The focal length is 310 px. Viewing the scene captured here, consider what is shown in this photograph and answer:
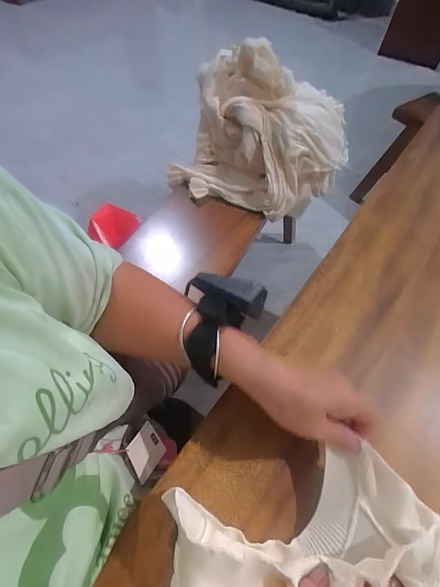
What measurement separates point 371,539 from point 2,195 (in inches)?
14.85

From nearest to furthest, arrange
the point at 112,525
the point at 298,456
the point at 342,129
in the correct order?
the point at 112,525
the point at 298,456
the point at 342,129

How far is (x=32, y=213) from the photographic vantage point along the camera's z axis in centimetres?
20.8

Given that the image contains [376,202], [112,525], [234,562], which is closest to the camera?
[234,562]

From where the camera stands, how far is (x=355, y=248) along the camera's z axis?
43.2 cm

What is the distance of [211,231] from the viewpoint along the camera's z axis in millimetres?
901

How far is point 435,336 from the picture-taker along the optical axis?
36.6 cm

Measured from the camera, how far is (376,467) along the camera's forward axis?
0.262 m

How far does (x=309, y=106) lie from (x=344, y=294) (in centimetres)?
69.1

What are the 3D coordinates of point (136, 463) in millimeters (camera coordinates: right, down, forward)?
(-83, 168, 306)

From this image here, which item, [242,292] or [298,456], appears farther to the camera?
[298,456]

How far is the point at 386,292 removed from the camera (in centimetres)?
39.5

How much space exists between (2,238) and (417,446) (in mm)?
401

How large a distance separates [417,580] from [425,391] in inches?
6.59

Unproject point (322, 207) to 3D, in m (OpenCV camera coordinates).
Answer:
(0.468, -0.396, 1.420)

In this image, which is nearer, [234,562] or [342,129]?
[234,562]

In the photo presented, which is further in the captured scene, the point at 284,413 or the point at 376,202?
the point at 376,202

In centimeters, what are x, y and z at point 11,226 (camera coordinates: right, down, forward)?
(-12.8, -4.1, 19.1)

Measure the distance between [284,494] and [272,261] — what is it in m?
1.151

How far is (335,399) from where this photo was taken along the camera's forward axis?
0.247 m

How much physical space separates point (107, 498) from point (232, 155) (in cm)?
85.2

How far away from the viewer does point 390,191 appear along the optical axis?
0.479m

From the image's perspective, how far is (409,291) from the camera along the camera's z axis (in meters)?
0.397
